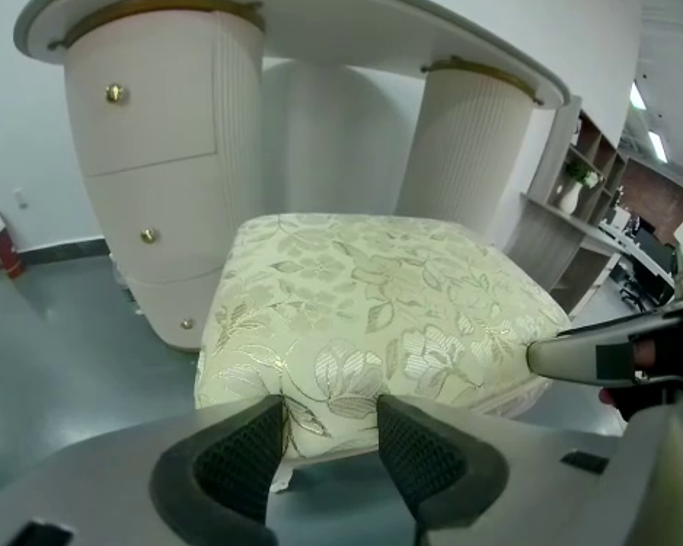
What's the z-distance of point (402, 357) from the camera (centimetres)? ~12.6 centimetres
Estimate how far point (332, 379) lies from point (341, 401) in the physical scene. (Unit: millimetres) ~14 millimetres
